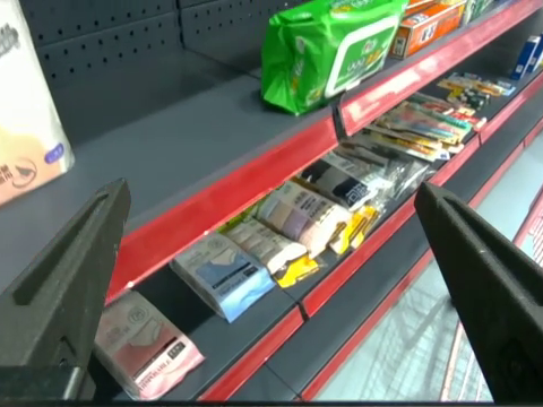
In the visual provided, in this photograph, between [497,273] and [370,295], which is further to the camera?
[370,295]

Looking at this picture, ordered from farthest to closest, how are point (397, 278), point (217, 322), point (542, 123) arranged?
1. point (542, 123)
2. point (397, 278)
3. point (217, 322)

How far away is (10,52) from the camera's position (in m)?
0.255

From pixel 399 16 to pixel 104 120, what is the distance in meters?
0.356

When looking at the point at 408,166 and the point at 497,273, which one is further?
the point at 408,166

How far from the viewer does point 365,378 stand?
43.02 inches

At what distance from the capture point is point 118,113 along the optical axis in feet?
1.404

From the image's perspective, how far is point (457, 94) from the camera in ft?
4.336

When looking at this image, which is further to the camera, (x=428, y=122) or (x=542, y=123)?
(x=542, y=123)

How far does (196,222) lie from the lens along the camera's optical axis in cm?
32.9

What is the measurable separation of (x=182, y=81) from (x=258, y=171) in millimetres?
212

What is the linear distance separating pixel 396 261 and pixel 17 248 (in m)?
1.150

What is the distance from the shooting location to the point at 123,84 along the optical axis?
1.614 ft

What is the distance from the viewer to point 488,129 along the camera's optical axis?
121.6 cm

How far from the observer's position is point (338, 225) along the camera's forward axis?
0.788 meters

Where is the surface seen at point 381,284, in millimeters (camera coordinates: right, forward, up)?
(337, 1171, -252)

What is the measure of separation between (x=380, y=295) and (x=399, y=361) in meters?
0.206

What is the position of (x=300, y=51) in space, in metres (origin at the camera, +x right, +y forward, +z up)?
(0.027, 0.371, 0.149)

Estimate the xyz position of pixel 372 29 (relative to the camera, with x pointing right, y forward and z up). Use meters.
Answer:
(0.105, 0.400, 0.182)

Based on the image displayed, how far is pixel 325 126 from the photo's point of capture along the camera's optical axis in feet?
1.408

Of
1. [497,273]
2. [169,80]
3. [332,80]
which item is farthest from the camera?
[169,80]

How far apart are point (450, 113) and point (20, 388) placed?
1.363 m

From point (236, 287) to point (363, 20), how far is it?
0.478m
